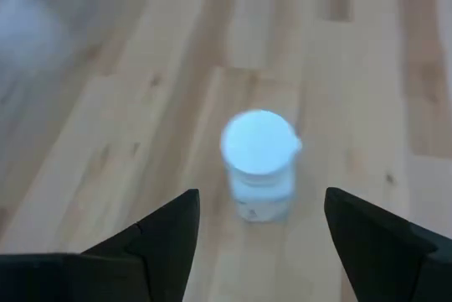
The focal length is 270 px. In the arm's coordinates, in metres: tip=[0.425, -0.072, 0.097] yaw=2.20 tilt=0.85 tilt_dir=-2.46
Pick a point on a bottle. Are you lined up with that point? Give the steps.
Bottle: pixel (258, 171)
Going straight down, the gripper lands at: (258, 246)
Gap right in the picture: about -0.001 m
Gap up in the picture: about 0.021 m
Picture right, in the arm's axes = (cos(yaw), sin(yaw)) = (cos(2.20), sin(2.20)) = (-0.589, 0.808)
Picture up, in the arm's axes = (-sin(yaw), cos(yaw)) = (-0.808, -0.589)
Move = gap right * picture right + gap up * picture up = -0.001 * (-0.589, 0.808) + 0.021 * (-0.808, -0.589) = (-0.016, -0.013) m
New position = tip + move = (0.425, -0.072) + (-0.016, -0.013) = (0.409, -0.085) m
Distance to move = sqrt((-0.016)^2 + (-0.013)^2) = 0.021 m
Lined up (within 0.02 m)? 0.021 >= 0.02, so no
